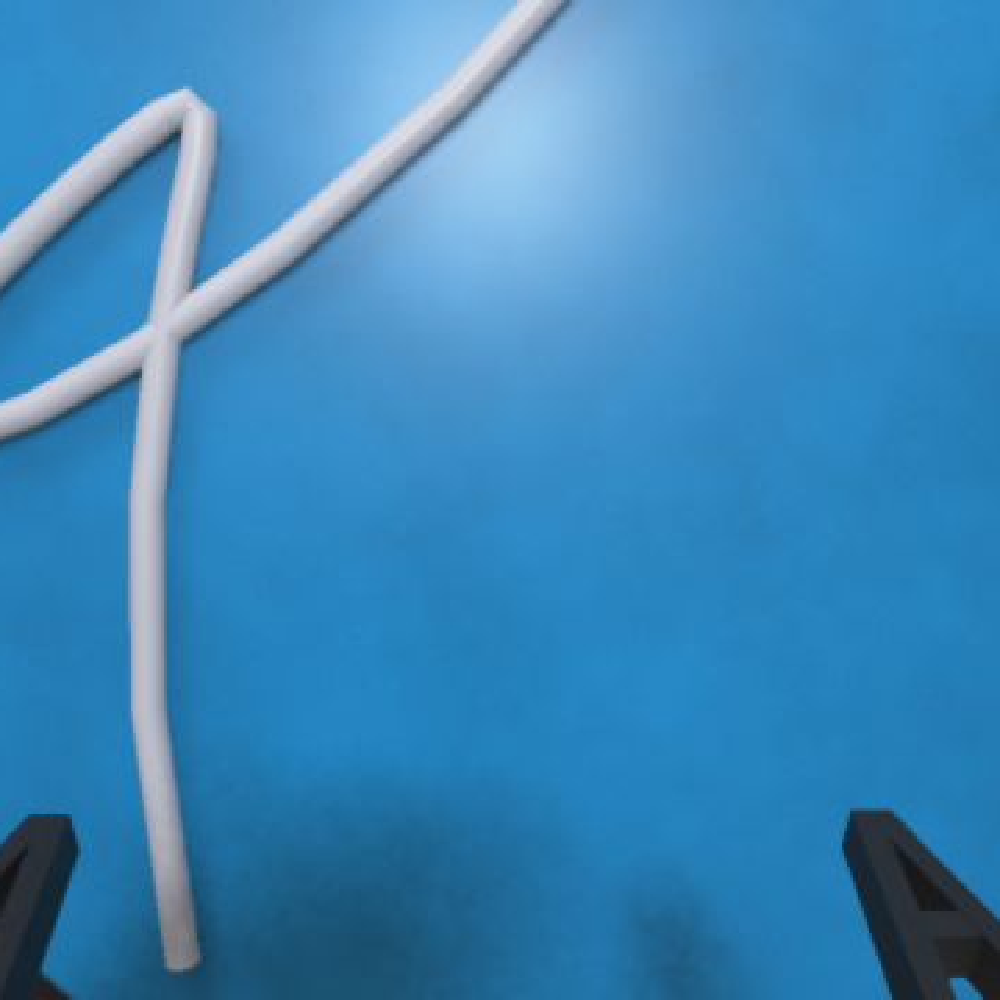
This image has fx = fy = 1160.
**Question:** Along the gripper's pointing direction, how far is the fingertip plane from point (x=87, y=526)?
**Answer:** about 11.6 cm

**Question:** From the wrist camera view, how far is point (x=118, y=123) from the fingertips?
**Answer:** about 16.9 cm

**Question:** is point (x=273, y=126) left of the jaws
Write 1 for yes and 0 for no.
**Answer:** 1

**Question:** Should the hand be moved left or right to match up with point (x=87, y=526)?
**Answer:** left

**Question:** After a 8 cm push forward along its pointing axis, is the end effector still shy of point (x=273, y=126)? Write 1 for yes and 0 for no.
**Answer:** 1

